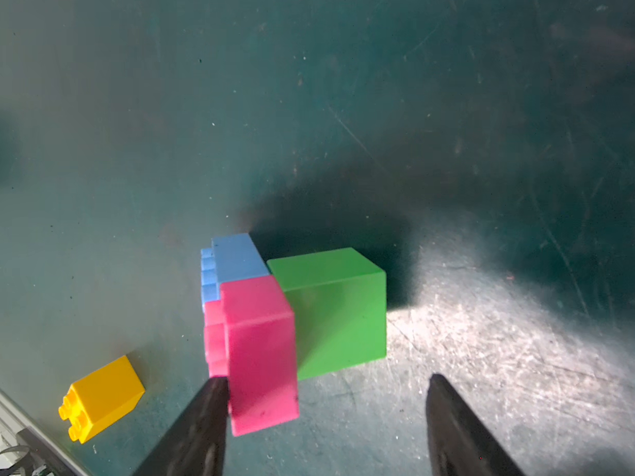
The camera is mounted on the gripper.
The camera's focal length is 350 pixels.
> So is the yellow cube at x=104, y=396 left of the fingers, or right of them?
left
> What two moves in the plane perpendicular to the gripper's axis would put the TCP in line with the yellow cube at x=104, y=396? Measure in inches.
6.2 in to the left and 5.8 in down
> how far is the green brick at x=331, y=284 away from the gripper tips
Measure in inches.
~1.4 in
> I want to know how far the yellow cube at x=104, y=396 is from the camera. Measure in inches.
~10.0 in
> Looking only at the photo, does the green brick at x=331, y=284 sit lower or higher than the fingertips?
higher
